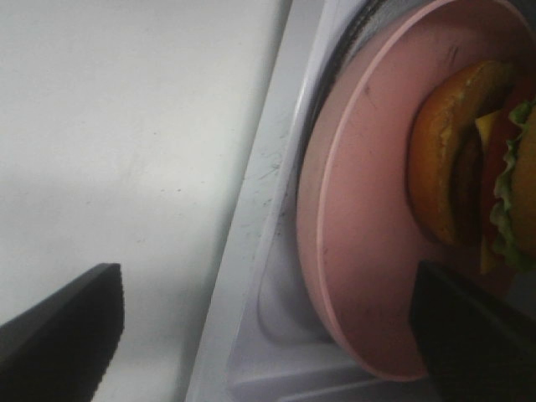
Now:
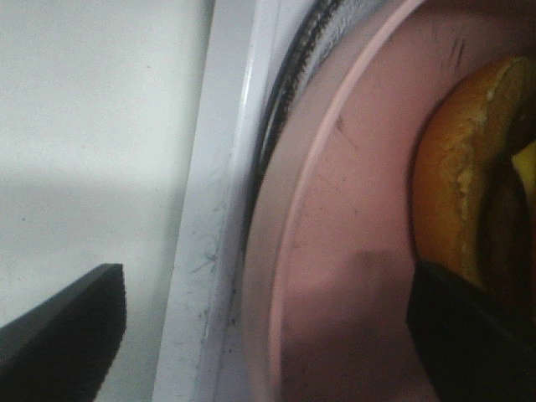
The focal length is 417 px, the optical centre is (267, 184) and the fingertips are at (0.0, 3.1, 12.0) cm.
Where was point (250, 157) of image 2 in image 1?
[309, 103]
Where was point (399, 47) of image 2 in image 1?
[411, 45]
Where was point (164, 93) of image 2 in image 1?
[248, 62]
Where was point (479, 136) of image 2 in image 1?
[458, 107]
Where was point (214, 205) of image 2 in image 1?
[281, 134]
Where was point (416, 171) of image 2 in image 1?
[414, 131]
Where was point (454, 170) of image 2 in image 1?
[438, 128]
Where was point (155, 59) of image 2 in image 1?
[245, 38]
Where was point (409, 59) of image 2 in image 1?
[417, 54]
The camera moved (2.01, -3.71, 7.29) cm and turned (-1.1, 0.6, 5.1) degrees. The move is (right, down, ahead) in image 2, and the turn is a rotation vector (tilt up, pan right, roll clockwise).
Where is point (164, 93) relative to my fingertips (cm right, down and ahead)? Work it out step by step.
Same point in image 1: (248, 62)
Lens distortion: small
Without the rotation = (248, 62) rotated by (1.1, -0.6, -5.1) degrees = (232, 56)
Shift in x = 232 − 164 = 68 px
Pixels from centre = 232 − 267 = -35 px
Depth = (focal length × move right − pixels from centre × move ahead) / shift = (417 × 2.01 − (-35) × 7.29) / 68 = (838.17 − (-255.15)) / 68 = 1093.32 / 68 = 16.1 cm
Right of the camera = (x − centre x) × depth / focal length = (164 − 267) × 16.1 / 417 = -4.0 cm
Down from the camera = (y − centre y) × depth / focal length = (93 − 184) × 16.1 / 417 = -3.5 cm
From the fingertips = (right, down, depth) − fingertips = (-4.0, -3.5, 16.1) − (0.0, 3.1, 12.0) = (-4.0, -6.6, 4.1) cm
Would closing now pinch that exact spot? no
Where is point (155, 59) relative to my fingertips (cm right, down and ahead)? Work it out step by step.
Same point in image 1: (245, 38)
Lens distortion: small
Without the rotation = (245, 38) rotated by (1.1, -0.6, -5.1) degrees = (227, 32)
Shift in x = 227 − 155 = 72 px
Pixels from centre = 227 − 267 = -40 px
Depth = (focal length × move right − pixels from centre × move ahead) / shift = (417 × 2.01 − (-40) × 7.29) / 72 = (838.17 − (-291.6)) / 72 = 1129.77 / 72 = 15.7 cm
Right of the camera = (x − centre x) × depth / focal length = (155 − 267) × 15.7 / 417 = -4.2 cm
Down from the camera = (y − centre y) × depth / focal length = (59 − 184) × 15.7 / 417 = -4.7 cm
From the fingertips = (right, down, depth) − fingertips = (-4.2, -4.7, 15.7) − (0.0, 3.1, 12.0) = (-4.2, -7.8, 3.7) cm
Would closing now pinch that exact spot? no
